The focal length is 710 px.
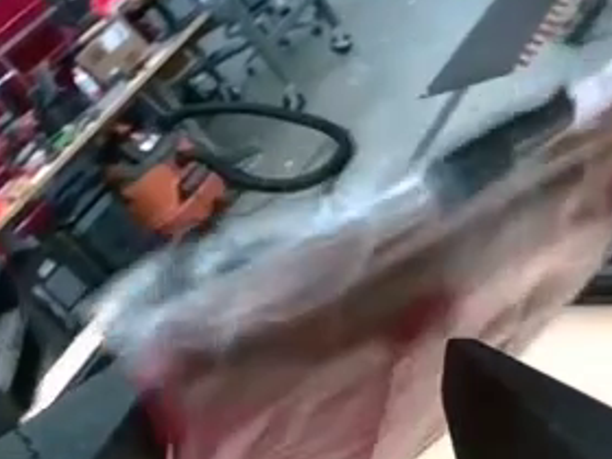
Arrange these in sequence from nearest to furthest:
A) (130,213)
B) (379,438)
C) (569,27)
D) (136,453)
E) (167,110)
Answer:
(136,453)
(379,438)
(569,27)
(130,213)
(167,110)

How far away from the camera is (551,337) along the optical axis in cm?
34.2

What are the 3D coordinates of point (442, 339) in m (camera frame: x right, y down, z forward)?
(0.020, 0.016, 0.106)

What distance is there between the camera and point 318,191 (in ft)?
9.279

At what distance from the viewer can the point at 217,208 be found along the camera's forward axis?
304.7cm

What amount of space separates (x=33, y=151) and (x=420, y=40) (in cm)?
186.1

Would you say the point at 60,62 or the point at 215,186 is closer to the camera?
the point at 215,186

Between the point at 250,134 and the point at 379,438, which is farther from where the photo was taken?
the point at 250,134

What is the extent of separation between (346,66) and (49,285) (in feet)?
6.455

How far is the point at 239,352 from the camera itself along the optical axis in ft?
0.282

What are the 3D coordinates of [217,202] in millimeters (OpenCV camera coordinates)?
(-391, -117, 3054)

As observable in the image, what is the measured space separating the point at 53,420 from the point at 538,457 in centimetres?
5.4

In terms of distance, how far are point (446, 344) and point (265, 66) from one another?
3.978m

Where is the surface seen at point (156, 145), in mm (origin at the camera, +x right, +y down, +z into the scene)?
(-662, -367, 3067)

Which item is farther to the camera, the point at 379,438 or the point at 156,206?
the point at 156,206

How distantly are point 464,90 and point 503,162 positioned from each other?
2719mm

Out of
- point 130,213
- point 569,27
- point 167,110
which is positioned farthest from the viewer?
point 167,110

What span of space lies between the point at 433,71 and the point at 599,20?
2.361 feet

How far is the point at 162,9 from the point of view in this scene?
366.5 cm

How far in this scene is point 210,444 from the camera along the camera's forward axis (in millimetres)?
96

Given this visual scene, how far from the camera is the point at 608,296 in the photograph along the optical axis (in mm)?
334

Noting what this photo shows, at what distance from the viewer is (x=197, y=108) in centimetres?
336.8

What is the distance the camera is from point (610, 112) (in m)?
0.093
